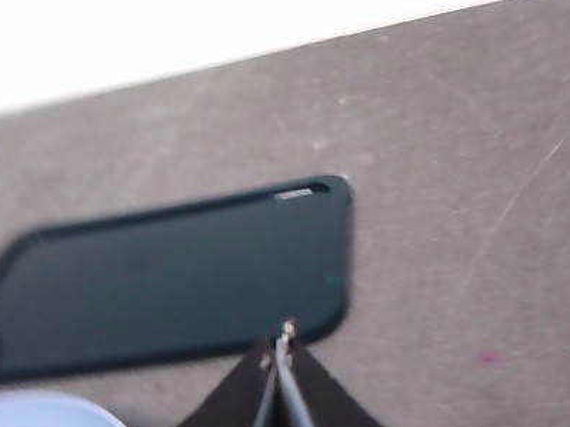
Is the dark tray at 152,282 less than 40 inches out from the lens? yes
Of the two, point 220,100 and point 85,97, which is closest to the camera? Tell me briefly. The closer one is point 220,100.
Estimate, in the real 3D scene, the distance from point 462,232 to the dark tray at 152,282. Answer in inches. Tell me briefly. I'd say 7.6 inches.
